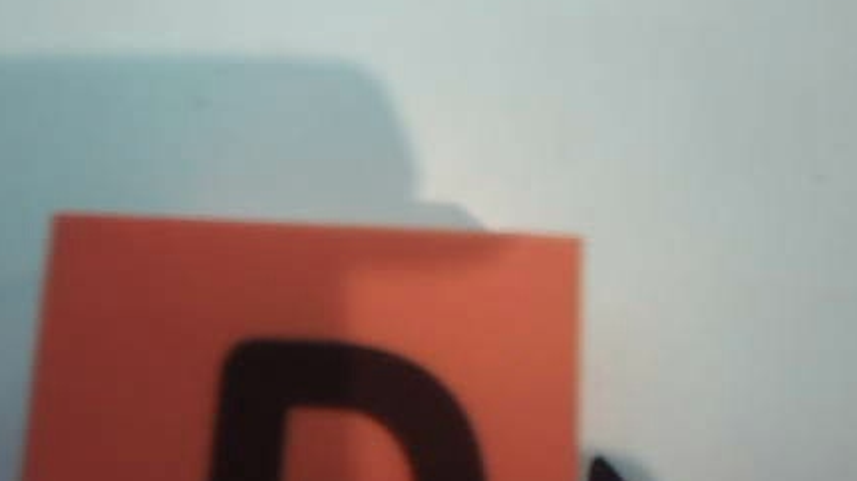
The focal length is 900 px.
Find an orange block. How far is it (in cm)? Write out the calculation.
Pixel: (287, 414)
Edges: (32, 410), (575, 414)
Size in the image = sqrt((575 - 32)**2 + (414 - 410)**2) = 543 px
True size ~ 4.7 cm
Depth = focal length * true size / size in the image = 900 * 4.7 / 543 = 7.8 cm
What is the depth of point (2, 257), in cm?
13.2
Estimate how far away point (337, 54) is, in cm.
13.9
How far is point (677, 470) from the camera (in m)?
0.132
